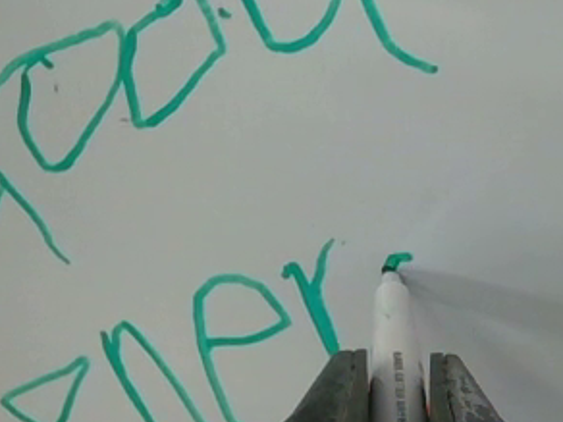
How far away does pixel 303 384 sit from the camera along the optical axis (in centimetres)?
21.1

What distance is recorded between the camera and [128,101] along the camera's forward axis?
19.6 centimetres

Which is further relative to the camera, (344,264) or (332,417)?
(344,264)

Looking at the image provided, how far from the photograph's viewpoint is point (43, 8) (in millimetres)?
194

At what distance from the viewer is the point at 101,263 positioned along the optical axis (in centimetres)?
21.6

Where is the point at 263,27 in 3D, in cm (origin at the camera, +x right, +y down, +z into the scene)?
(-0.3, -3.8, 17.9)

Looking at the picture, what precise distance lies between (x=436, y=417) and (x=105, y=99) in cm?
11.6

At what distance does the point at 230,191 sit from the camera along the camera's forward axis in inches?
7.73

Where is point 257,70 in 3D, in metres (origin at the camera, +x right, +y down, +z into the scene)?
(-0.005, -0.030, 0.183)

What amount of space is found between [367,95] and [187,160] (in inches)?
1.80

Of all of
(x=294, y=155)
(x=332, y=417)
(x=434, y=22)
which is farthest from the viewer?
(x=294, y=155)

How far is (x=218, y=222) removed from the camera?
0.658 ft

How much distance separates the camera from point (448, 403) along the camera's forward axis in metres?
0.111

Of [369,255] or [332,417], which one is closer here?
[332,417]

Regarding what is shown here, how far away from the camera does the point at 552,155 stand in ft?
0.551

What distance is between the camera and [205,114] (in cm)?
19.1

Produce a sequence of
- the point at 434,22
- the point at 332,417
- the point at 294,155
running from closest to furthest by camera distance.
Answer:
1. the point at 332,417
2. the point at 434,22
3. the point at 294,155

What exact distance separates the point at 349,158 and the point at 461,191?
2.5 cm

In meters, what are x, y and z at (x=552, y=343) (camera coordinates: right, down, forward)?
(0.062, 0.030, 0.184)

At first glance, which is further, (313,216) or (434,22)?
(313,216)

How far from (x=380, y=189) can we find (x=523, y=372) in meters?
0.055

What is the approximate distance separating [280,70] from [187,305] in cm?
6.6

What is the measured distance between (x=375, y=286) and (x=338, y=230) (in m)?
0.016
